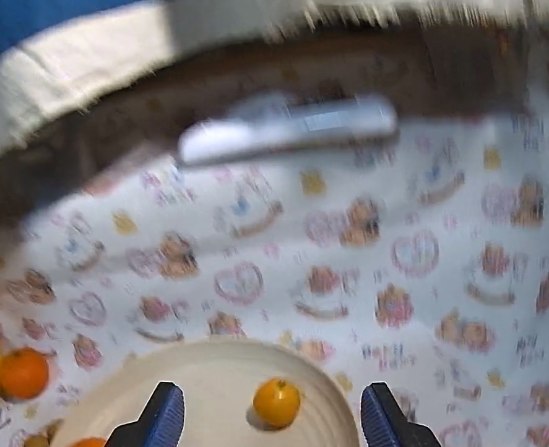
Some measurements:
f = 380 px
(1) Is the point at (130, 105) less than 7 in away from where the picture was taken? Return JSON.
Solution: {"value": false}
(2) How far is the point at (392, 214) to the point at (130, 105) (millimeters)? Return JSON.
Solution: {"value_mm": 267}
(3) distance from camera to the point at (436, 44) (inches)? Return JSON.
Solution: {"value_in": 9.9}
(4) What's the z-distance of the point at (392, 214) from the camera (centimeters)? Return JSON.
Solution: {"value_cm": 25.6}
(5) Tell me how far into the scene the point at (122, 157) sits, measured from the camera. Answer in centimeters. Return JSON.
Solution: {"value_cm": 32.9}
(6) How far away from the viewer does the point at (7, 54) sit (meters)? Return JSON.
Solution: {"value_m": 0.154}
